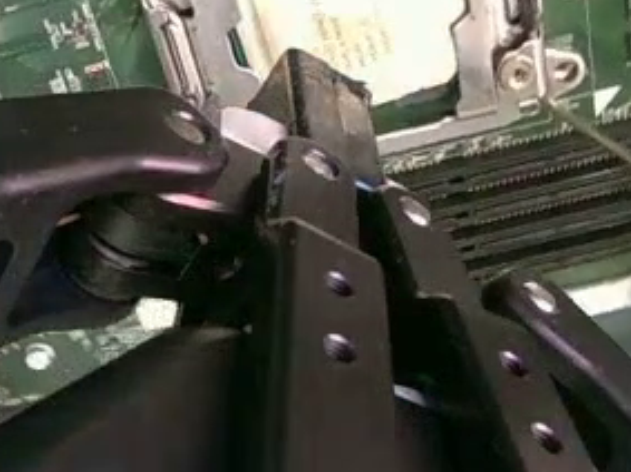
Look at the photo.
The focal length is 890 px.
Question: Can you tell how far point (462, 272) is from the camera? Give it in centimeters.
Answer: roughly 11.8 centimeters

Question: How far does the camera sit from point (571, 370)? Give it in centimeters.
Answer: roughly 11.2 centimeters

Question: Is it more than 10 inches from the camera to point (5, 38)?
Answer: no

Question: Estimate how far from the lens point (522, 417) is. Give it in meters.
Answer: roughly 0.089 meters

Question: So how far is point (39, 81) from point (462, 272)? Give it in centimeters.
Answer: roughly 12.3 centimeters

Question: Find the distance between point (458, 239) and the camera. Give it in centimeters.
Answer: roughly 23.1 centimeters

